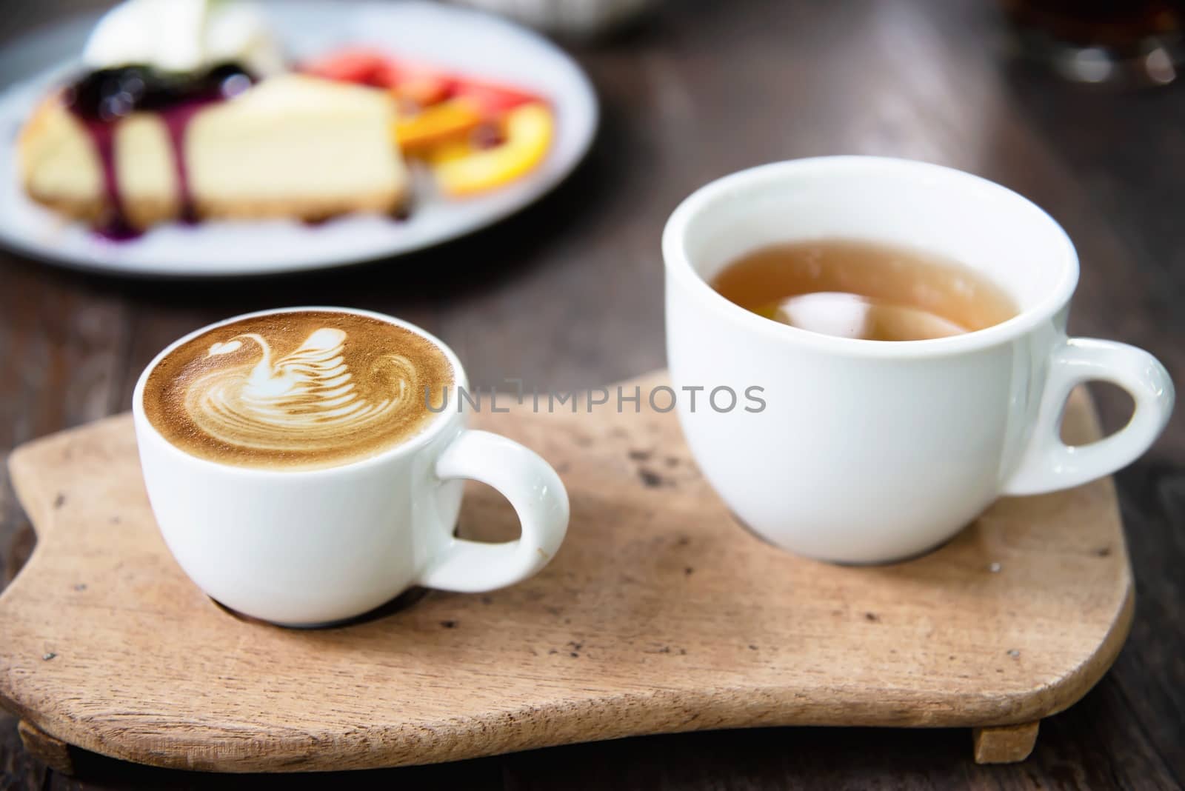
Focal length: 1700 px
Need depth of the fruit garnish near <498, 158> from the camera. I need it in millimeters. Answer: Approx. 503 millimeters.
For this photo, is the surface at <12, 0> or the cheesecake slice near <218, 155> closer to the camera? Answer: The cheesecake slice near <218, 155>.
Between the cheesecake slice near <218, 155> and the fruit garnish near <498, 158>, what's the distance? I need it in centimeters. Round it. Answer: Approx. 8 centimeters.
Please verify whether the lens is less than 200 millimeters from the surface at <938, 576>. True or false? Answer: False.
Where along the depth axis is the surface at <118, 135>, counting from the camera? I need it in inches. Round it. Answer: Approx. 20 inches.
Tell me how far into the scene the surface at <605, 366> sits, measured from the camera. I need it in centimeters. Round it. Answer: Approx. 43 centimeters.
